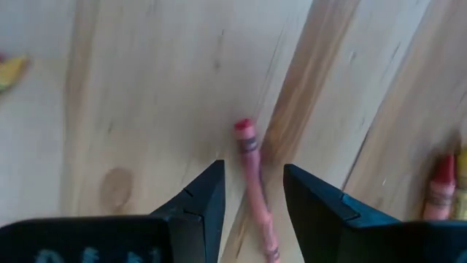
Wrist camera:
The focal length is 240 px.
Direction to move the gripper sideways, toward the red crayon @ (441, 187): right.
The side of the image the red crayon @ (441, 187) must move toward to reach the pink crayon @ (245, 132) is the left.
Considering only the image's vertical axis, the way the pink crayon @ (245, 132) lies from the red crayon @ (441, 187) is up.
